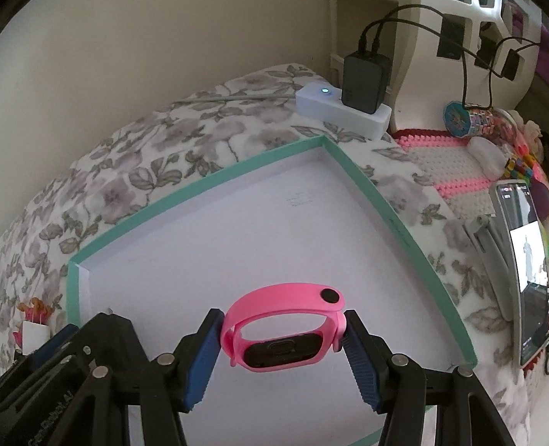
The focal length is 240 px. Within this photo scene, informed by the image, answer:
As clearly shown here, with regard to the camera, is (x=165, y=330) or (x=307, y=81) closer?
(x=165, y=330)

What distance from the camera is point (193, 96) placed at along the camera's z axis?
35.3 cm

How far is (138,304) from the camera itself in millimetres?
169

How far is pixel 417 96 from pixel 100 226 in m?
0.413

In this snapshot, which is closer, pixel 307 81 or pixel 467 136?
pixel 467 136

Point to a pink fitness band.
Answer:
(283, 322)

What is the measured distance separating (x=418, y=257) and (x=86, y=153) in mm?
531

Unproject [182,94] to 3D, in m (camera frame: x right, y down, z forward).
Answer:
(-0.174, -0.249, 0.382)

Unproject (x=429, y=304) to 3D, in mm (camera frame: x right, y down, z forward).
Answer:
(113, 56, 137)

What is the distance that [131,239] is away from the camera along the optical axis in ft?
0.653

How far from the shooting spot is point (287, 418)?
115 mm

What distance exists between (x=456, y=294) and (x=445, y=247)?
0.042 meters

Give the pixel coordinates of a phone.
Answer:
(526, 272)

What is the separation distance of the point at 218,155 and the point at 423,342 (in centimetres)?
25.9

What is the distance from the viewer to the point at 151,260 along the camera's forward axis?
0.623 feet

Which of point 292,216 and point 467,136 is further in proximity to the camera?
point 467,136

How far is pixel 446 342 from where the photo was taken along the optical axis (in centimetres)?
12.1

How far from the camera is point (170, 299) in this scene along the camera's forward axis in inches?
6.65

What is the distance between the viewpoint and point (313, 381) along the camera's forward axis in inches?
5.02

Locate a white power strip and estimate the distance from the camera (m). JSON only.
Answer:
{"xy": [343, 109], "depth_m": 0.236}
